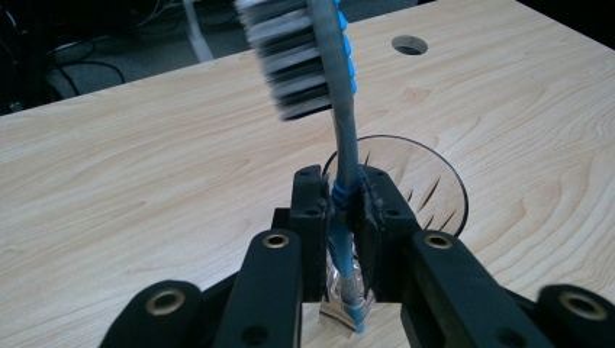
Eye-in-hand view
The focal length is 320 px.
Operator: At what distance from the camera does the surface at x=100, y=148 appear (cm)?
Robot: ~31 centimetres
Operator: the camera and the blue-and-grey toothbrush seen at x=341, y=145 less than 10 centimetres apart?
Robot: Yes
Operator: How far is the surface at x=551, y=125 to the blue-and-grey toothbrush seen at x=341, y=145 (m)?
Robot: ~0.37 metres
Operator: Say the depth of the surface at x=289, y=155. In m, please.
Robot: ~0.31 metres
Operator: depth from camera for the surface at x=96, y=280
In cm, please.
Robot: ~23 centimetres
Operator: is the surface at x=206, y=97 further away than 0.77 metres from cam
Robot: No
